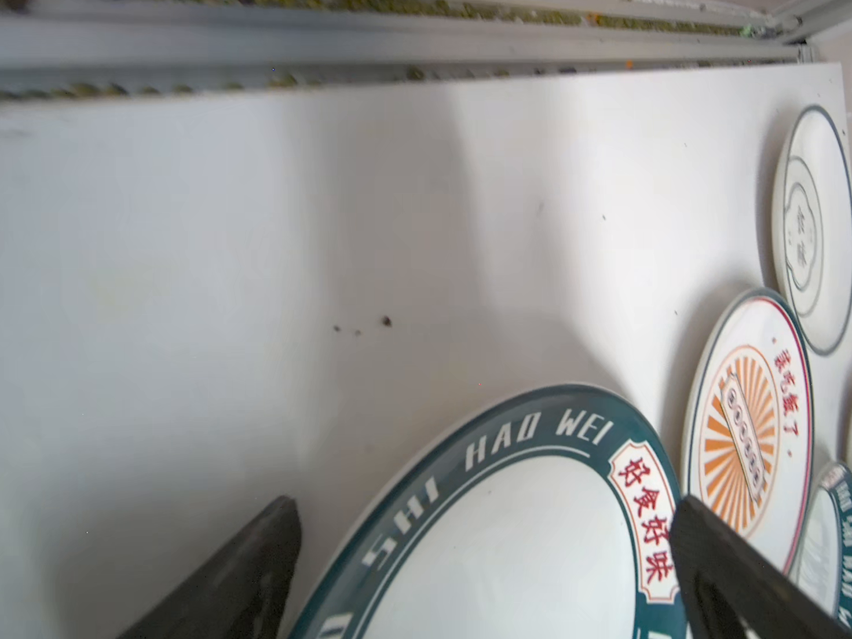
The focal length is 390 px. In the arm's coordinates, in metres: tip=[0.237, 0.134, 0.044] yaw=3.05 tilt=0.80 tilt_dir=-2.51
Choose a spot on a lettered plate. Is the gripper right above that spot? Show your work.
Lettered plate: pixel (511, 545)
Spot straight below the gripper: (447, 488)
Offset right in the picture ≈ 0.031 m
Offset up in the picture ≈ -0.029 m
Picture right, in the arm's axes = (cos(yaw), sin(yaw)) = (cos(3.05), sin(3.05)) = (-0.996, 0.091)
Picture up, in the arm's axes = (-sin(yaw), cos(yaw)) = (-0.091, -0.996)
Move = offset right * picture right + offset up * picture up = 0.031 * (-0.996, 0.091) + (-0.029) * (-0.091, -0.996) = (-0.028, 0.032) m
Target = tip + move = (0.237, 0.134) + (-0.028, 0.032) = (0.209, 0.166) m
Distance to move = sqrt((-0.028)^2 + 0.032^2) = 0.043 m
Lined up (within 0.02 m)? 0.043 >= 0.02, so no
